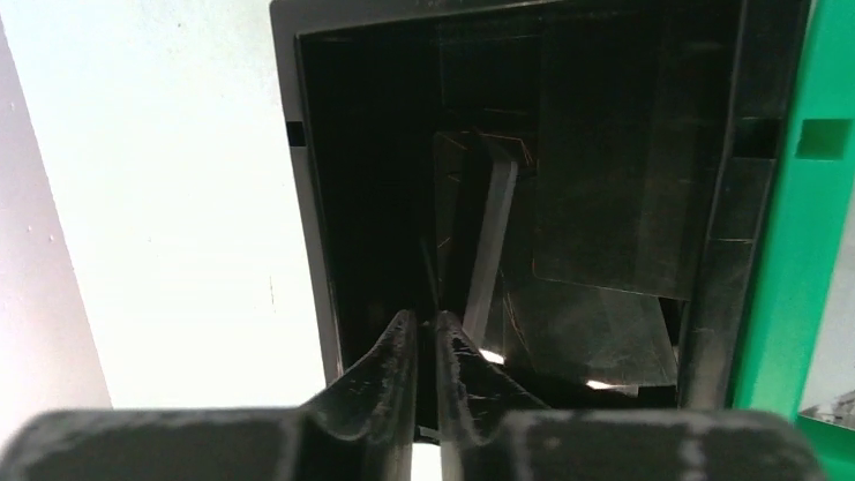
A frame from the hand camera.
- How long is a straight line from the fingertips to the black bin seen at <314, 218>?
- 4.6 cm.
